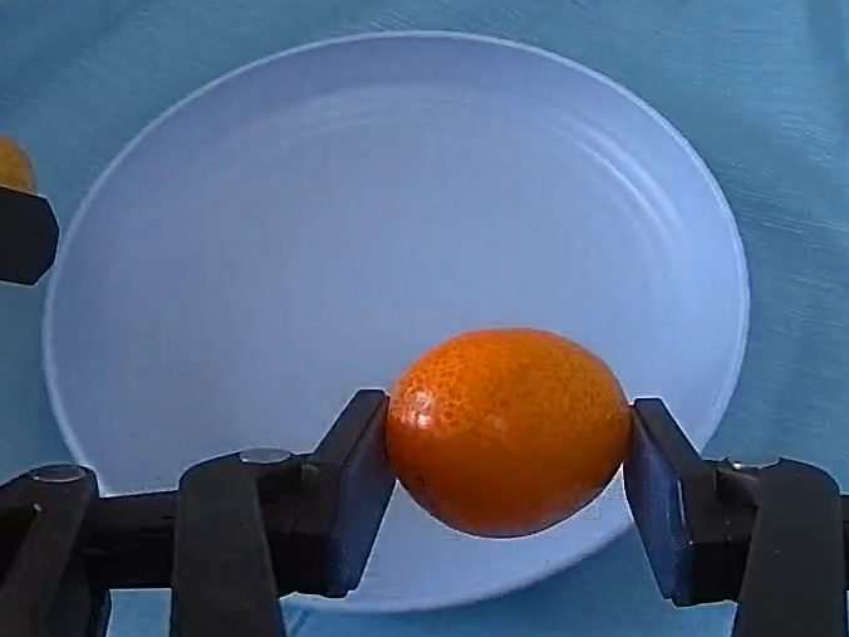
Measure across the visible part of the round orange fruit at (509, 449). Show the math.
Real size ≈ 3.0 cm
Opposite edges: (503, 330), (514, 538)
Apparent size = √((514 − 503)² + (538 − 330)²) = 208 px
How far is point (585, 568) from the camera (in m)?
0.218
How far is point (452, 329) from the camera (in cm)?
26.3
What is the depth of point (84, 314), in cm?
24.7
